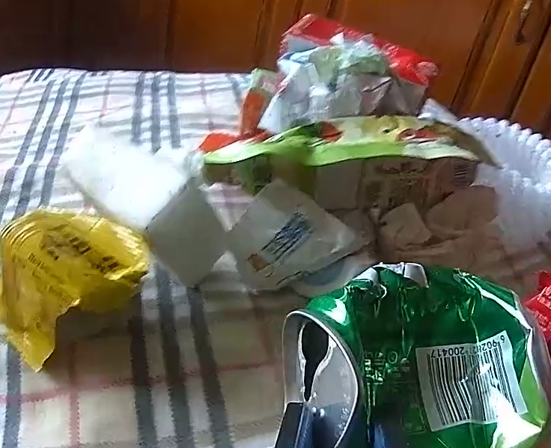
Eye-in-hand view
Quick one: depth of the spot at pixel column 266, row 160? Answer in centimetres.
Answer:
about 18.0 cm
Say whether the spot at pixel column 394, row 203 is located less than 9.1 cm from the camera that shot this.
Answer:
nope
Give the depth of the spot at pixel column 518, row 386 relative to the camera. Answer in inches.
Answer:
about 4.3 in
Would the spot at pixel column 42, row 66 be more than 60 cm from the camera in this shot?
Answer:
yep
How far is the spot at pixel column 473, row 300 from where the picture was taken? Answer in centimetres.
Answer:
about 12.7 cm
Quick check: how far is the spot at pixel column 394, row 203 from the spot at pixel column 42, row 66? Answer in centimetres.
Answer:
about 153.2 cm
